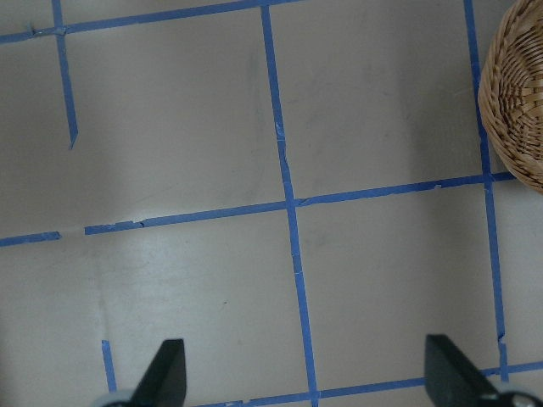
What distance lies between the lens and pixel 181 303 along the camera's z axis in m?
0.48

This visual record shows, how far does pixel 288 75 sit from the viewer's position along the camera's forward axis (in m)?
0.46

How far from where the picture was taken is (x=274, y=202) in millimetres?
473

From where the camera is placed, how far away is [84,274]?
48.0 centimetres

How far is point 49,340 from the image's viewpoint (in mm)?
485

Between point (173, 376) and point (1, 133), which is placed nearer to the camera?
point (173, 376)

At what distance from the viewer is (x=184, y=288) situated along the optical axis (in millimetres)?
480

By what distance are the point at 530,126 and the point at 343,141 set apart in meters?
0.22

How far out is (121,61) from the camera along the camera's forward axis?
46.4 centimetres

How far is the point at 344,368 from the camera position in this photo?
1.587 ft

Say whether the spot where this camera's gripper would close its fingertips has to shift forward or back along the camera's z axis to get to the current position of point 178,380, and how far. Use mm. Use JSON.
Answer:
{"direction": "back", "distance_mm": 24}

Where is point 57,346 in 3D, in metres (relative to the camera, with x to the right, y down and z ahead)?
(-0.267, 0.177, 0.486)

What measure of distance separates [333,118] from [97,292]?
354 mm

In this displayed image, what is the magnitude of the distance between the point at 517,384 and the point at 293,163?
39.0 cm

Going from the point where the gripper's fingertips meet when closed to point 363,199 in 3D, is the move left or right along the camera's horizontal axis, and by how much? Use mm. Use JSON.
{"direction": "right", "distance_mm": 96}

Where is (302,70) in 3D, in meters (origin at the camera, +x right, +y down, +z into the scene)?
(0.034, -0.156, 0.463)

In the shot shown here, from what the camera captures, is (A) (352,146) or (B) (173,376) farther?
(A) (352,146)

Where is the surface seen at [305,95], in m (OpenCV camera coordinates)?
(0.038, -0.127, 0.465)

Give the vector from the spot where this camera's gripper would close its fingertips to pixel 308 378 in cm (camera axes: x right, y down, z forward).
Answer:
(3.1, 15.8, 32.5)

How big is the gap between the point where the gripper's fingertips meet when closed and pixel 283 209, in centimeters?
31.7

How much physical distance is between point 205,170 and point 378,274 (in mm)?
243

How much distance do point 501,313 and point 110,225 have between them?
485 millimetres

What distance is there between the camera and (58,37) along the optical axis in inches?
18.20

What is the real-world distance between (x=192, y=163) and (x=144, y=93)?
9.9 cm
